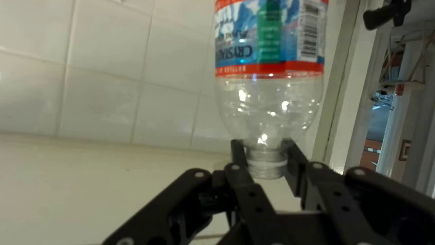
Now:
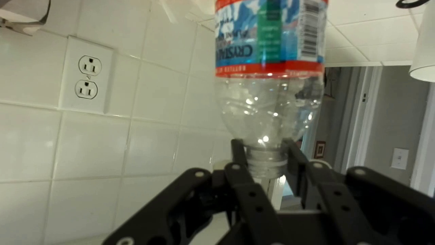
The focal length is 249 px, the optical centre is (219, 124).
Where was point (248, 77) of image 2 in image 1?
moved
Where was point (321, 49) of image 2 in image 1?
moved
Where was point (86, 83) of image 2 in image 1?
out of view
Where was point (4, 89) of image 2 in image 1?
out of view
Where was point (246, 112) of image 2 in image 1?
moved
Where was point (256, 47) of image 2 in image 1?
moved
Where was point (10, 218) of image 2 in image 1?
[25, 95]
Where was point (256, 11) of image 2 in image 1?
moved
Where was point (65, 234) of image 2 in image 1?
[81, 129]
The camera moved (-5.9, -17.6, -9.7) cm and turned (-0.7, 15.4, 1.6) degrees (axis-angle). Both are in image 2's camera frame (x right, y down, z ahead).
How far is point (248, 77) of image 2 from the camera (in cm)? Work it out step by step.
Same point in image 1: it moved, so can't triangulate
Estimated depth ≈ 13.6 cm
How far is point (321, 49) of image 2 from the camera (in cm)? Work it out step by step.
Same point in image 1: it moved, so can't triangulate
Estimated depth ≈ 13.6 cm
